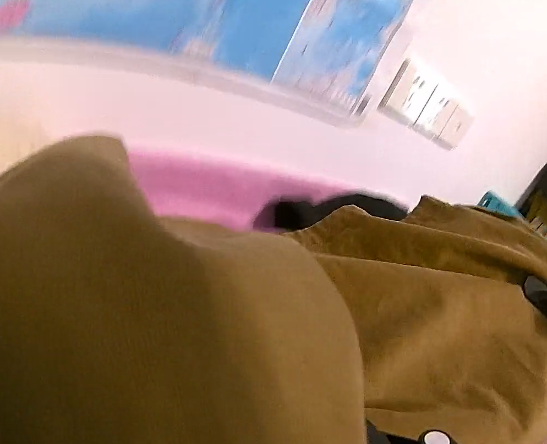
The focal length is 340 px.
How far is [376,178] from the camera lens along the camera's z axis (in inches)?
20.81

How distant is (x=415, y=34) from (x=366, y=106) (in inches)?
4.94

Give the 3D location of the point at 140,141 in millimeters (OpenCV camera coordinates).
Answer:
(-135, -87, 323)

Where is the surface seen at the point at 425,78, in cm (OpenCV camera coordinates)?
(22.0, -21.0, 41.8)

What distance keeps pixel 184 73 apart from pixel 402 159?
1.234 ft

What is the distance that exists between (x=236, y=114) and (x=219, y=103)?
2.5 centimetres

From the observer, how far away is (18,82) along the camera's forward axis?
0.709ft

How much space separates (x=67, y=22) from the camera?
207 millimetres

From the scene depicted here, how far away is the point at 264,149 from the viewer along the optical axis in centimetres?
40.1

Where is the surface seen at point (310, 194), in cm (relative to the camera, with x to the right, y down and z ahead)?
(5.2, -3.9, 46.8)

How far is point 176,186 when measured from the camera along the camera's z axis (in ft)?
1.133

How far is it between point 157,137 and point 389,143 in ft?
1.105

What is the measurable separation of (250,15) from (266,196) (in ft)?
0.717

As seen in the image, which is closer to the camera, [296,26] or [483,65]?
[296,26]

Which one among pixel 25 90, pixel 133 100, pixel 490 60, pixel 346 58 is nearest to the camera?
pixel 25 90

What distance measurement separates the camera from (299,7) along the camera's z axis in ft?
0.947

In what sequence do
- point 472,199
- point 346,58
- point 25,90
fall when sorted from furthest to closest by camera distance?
point 472,199, point 346,58, point 25,90

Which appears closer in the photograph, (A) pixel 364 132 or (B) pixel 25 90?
(B) pixel 25 90

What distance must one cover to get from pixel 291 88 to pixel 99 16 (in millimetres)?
215

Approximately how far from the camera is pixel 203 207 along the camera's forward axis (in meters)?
0.363

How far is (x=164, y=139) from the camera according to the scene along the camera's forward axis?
1.099 ft

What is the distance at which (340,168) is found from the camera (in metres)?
0.481

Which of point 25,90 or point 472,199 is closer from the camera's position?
point 25,90
